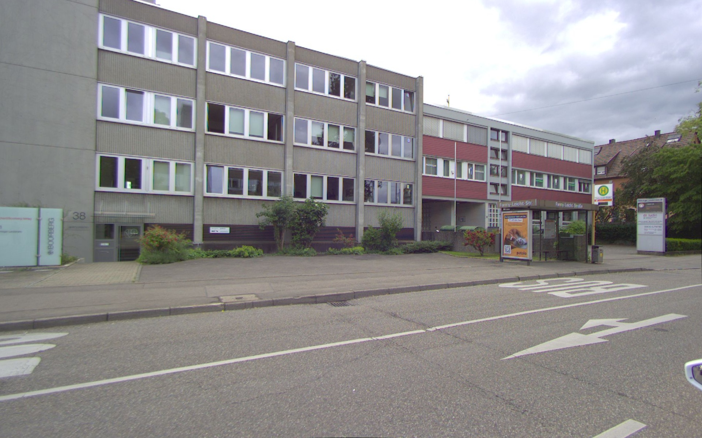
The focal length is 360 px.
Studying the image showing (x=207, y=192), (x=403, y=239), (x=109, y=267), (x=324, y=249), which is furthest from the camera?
(x=403, y=239)

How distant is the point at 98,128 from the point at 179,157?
3.63m

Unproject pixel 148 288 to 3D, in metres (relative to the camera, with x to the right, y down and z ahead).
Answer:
(-4.66, 1.46, 8.17)

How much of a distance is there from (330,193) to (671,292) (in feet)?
68.6

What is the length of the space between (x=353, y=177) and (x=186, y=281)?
51.8ft

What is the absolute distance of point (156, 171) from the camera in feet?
60.1

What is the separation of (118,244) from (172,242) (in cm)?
1027

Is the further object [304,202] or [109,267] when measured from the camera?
[304,202]

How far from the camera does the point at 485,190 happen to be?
30.9m

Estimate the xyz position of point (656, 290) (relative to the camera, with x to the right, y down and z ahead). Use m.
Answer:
(7.72, 1.70, 9.19)

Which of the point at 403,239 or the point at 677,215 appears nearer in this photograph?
the point at 403,239

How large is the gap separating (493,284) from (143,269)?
1035 cm

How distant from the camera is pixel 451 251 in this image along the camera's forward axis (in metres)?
19.9

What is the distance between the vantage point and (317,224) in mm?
20852

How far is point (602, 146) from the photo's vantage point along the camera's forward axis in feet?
172

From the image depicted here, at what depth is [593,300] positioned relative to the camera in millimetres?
7955

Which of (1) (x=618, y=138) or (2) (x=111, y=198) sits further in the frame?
(1) (x=618, y=138)

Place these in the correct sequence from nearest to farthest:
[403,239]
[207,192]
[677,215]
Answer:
[207,192]
[403,239]
[677,215]

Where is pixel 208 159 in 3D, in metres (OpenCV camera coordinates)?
(-7.78, -3.21, 19.35)

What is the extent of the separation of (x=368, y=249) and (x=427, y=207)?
43.7 feet

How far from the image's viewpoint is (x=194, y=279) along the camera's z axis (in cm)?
918

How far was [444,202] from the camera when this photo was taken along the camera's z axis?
31.4m

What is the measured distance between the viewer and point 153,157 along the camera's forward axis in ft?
59.5
